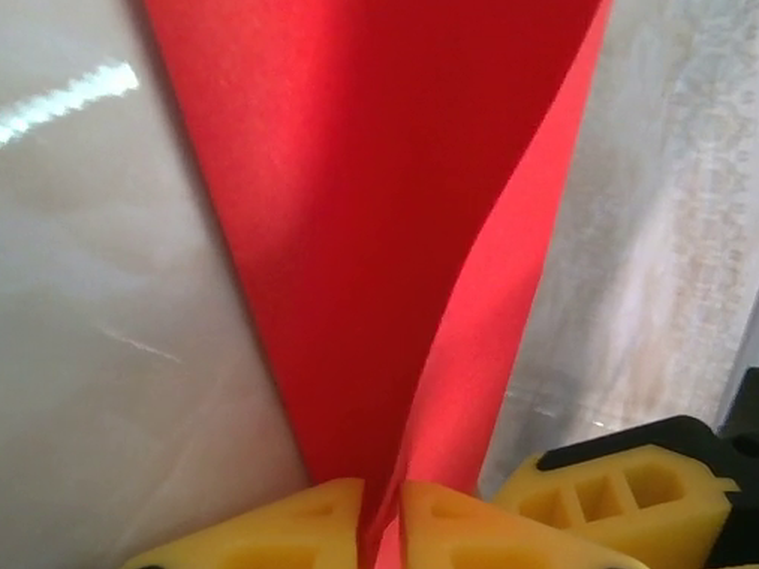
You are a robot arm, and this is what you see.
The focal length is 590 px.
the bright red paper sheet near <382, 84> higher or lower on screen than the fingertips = higher
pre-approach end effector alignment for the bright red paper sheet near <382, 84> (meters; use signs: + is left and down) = 0.000, -0.062
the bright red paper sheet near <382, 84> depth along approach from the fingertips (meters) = 0.015
